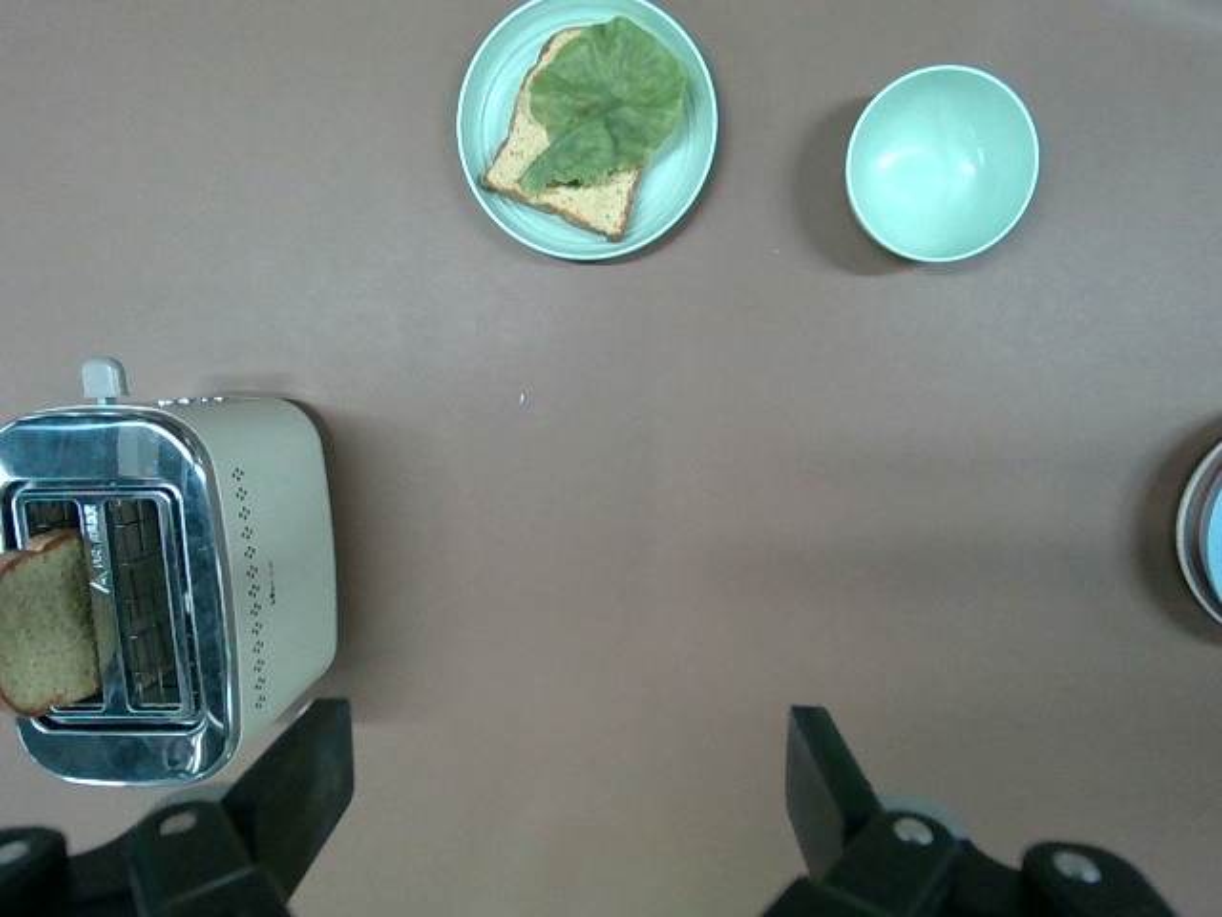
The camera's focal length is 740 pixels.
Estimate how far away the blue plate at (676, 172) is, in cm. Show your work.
True size ≈ 20.0 cm
Opposite edges: (457, 129), (716, 129)
Size in the image = 716 - 457 = 259 px
Depth = focal length * true size / size in the image = 740 * 20.0 / 259 = 57.1 cm
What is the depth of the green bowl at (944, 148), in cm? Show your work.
True size ≈ 13.4 cm
Opposite edges: (942, 65), (942, 260)
Size in the image = 260 - 65 = 195 px
Depth = focal length * true size / size in the image = 740 * 13.4 / 195 = 50.9 cm
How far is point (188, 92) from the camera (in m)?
0.591
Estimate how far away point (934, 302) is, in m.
0.584
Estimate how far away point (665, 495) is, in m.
0.616
